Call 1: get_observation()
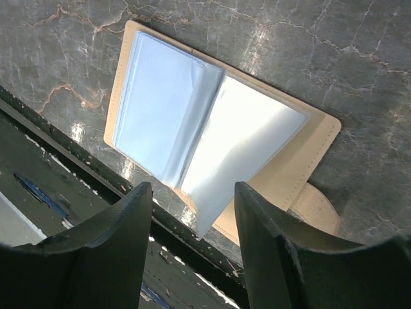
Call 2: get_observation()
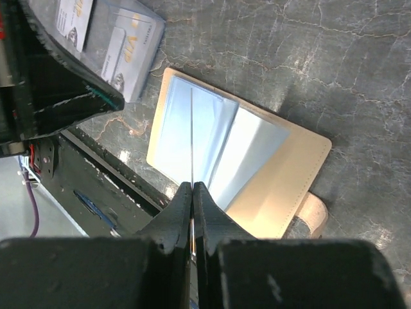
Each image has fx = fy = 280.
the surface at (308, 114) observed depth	19 centimetres
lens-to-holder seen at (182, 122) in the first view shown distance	19 centimetres
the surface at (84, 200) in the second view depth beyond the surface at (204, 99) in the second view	17 centimetres
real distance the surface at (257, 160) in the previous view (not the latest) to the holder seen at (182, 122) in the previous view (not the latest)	6 centimetres
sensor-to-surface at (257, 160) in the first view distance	18 centimetres
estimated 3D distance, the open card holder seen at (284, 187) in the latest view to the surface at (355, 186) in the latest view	5 centimetres
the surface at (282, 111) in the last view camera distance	21 centimetres
